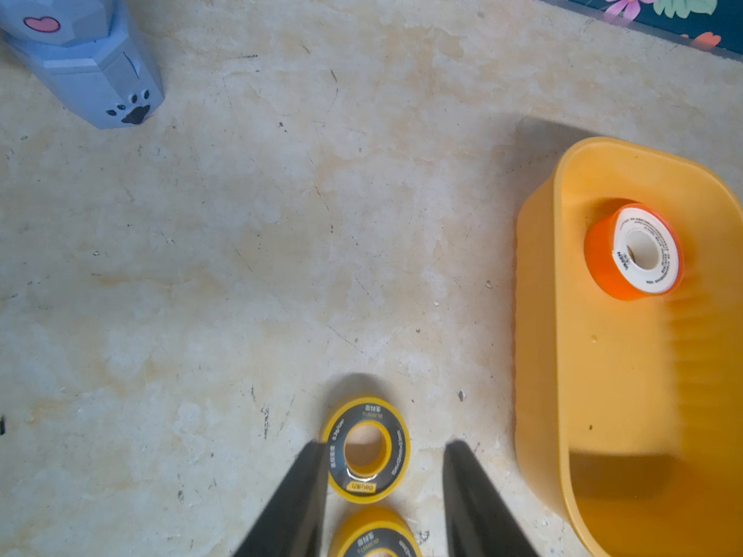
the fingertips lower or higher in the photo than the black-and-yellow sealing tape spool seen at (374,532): higher
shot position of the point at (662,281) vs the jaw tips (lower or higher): higher
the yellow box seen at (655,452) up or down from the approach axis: down
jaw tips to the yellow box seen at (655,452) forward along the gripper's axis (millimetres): 106
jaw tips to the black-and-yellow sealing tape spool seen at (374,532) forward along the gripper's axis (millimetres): 48
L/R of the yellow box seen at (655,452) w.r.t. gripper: right
